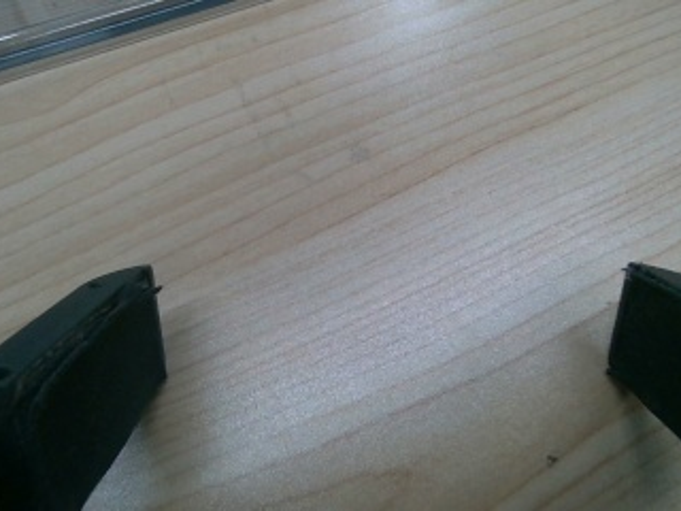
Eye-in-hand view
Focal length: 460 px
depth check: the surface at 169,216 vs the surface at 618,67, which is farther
The surface at 618,67.

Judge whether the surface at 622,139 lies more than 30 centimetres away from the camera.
No.

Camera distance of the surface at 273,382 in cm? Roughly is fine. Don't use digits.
Ten centimetres.

